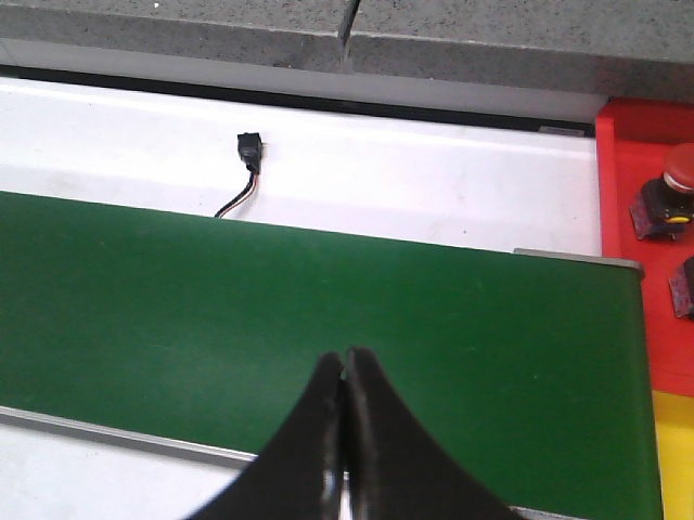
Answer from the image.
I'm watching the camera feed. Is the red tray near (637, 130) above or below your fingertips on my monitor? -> above
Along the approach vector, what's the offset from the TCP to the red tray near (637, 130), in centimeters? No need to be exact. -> 36
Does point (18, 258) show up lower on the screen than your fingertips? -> no
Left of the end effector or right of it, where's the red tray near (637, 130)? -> right
